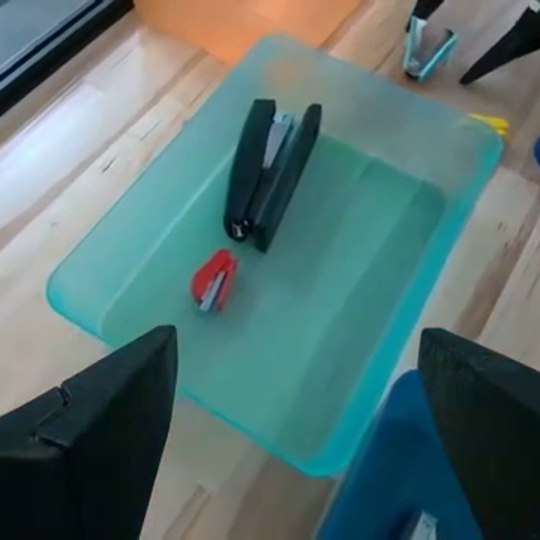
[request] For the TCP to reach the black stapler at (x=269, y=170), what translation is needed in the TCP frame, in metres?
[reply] 0.002 meters to the left, 0.006 meters up and 0.263 meters forward to get there.
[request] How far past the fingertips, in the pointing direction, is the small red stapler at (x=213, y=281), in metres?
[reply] 0.208 meters more.
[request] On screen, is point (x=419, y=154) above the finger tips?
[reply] Yes.
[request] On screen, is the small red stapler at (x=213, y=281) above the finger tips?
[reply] Yes.
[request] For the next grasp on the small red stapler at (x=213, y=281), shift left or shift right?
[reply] The small red stapler at (x=213, y=281)? left.
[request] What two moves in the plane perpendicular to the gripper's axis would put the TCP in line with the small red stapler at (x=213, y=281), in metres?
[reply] In the end effector's frame, pointing the fingers straight at the small red stapler at (x=213, y=281) calls for a shift of 0.040 meters to the left and 0.060 meters down.
